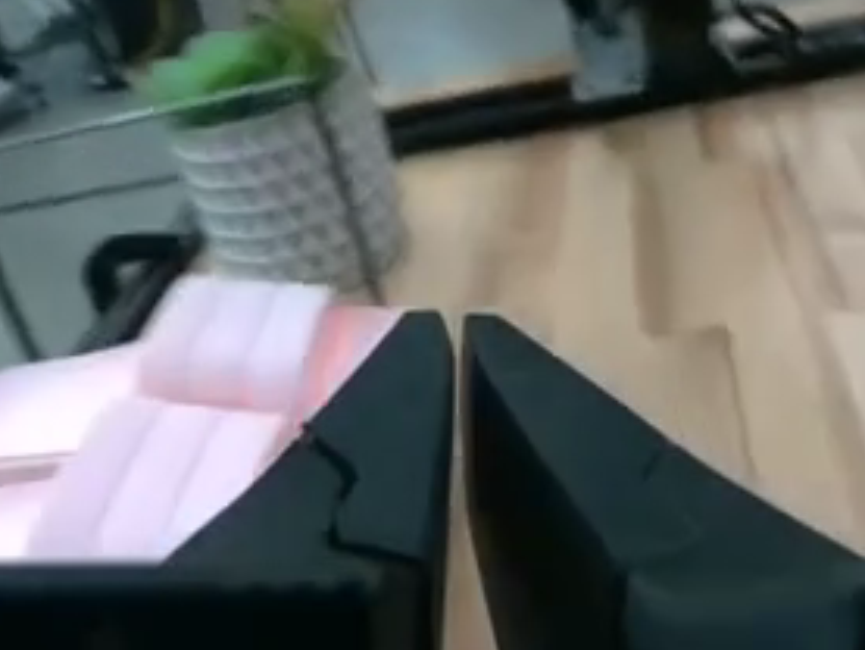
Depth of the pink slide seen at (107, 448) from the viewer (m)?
roughly 0.368 m
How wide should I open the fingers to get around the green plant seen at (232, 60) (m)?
roughly 0.060 m
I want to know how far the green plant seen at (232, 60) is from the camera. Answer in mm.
roughly 608 mm
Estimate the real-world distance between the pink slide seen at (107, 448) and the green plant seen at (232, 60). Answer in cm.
roughly 29.3 cm
